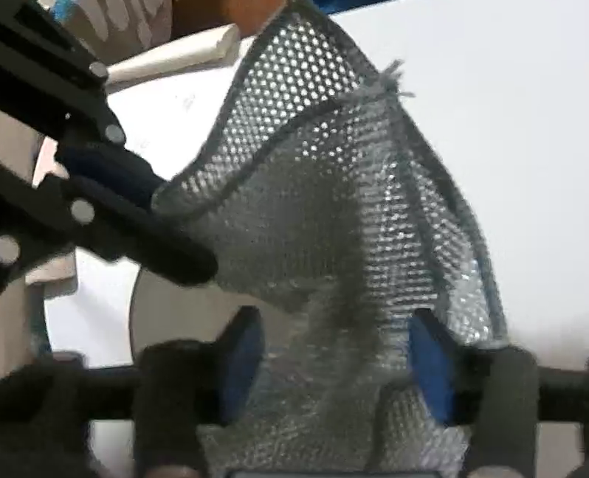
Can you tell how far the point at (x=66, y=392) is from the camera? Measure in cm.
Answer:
I'd estimate 8.0 cm.
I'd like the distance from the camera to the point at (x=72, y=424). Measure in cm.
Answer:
That's 6.9 cm.
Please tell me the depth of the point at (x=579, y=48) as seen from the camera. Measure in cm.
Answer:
The camera is 27.0 cm from the point at (x=579, y=48).
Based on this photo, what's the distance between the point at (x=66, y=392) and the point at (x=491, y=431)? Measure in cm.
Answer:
Just about 6.3 cm.
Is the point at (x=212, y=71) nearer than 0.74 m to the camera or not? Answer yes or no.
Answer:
Yes.
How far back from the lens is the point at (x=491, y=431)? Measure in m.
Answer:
Somewhere near 0.067 m.
